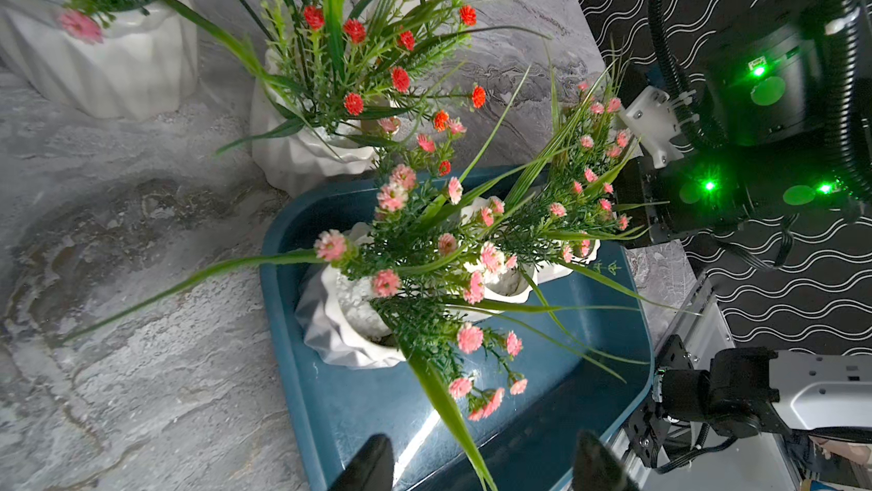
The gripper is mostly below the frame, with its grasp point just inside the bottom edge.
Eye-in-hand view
Compute the displacement from the fingertips to the potted gypsophila @ x=133, y=33 in the end-effector frame.
[A] 177 mm left, 105 mm up, 140 mm forward [B] 177 mm right, 105 mm down, 140 mm forward [C] 177 mm left, 105 mm down, 140 mm forward [D] 177 mm right, 105 mm up, 140 mm forward
A
